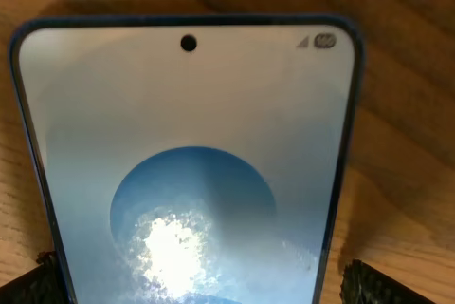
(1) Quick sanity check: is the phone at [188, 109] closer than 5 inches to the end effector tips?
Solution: Yes
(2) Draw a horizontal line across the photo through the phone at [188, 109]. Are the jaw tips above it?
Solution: No
